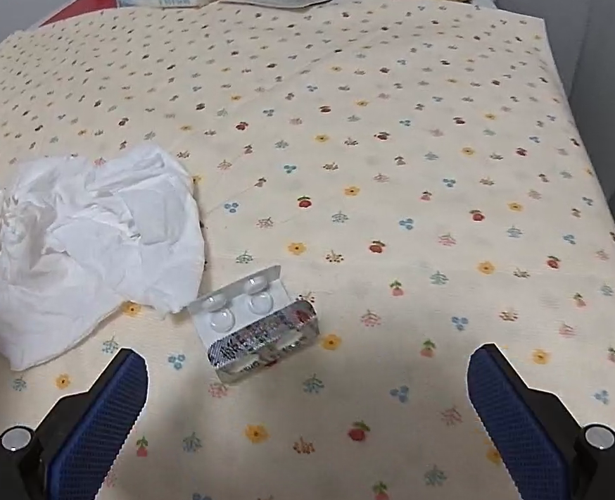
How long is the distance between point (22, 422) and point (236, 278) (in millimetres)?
121

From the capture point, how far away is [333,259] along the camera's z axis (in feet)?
0.65

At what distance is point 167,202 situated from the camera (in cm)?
20.2

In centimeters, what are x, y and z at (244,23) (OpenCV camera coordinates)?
(-6.3, -22.3, 38.4)

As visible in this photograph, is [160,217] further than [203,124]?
No

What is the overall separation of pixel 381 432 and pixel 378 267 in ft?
0.25

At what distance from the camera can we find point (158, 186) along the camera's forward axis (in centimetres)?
20.6

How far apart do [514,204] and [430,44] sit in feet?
0.64

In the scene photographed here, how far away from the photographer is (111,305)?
184 millimetres

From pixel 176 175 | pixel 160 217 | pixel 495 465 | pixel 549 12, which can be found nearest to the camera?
pixel 495 465

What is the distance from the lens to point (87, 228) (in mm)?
192

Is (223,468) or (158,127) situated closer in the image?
(223,468)

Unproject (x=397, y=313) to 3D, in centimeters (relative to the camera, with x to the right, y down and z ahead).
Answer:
(3.8, 2.7, 17.9)

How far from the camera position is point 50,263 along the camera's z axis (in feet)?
0.62

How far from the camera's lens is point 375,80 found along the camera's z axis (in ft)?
0.98

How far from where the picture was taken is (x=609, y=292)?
176 mm

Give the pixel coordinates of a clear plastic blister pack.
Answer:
[256,319]

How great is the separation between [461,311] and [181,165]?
162mm
